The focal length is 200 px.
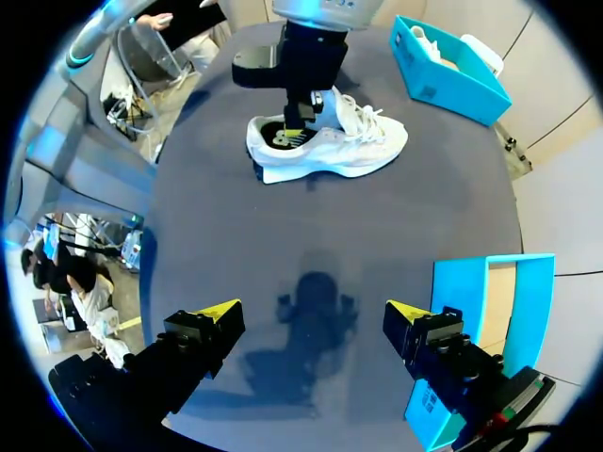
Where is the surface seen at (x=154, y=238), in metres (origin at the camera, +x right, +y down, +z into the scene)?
(-0.363, 0.016, 0.345)

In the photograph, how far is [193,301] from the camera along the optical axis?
0.32m

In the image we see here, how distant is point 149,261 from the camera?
1.105ft

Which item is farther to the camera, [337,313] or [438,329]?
[337,313]

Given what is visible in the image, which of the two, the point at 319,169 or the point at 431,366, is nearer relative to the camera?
the point at 431,366

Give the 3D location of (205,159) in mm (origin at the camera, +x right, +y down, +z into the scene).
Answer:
(-239, -159, 370)

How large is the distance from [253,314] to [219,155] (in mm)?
328

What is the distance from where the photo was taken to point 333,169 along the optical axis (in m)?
0.33

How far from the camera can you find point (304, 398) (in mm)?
287

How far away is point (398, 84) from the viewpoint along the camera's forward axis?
0.40 metres

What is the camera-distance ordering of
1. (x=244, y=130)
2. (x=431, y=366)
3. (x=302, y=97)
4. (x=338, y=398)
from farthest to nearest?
(x=244, y=130)
(x=338, y=398)
(x=302, y=97)
(x=431, y=366)

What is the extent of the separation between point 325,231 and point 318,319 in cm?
15.3

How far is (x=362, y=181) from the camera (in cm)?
35.1

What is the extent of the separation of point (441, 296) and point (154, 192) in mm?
666

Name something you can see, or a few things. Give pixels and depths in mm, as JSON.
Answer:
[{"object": "sneaker", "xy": [349, 141], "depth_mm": 271}]

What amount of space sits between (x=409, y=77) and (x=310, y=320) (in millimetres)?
624

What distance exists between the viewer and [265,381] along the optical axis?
0.29 m

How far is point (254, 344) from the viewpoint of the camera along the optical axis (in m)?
0.31
